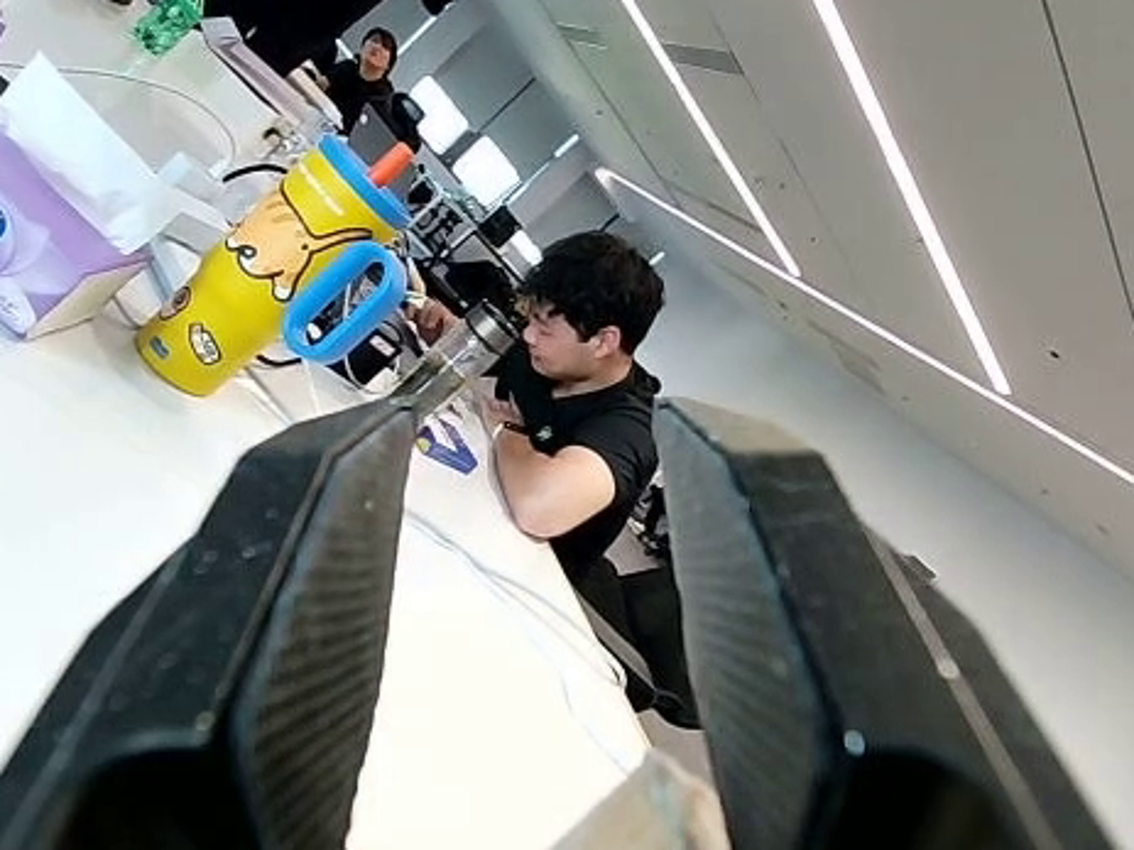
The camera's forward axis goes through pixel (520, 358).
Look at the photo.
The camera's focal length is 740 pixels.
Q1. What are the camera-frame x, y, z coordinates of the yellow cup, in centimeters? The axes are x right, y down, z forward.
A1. -18.2, -5.9, 51.1

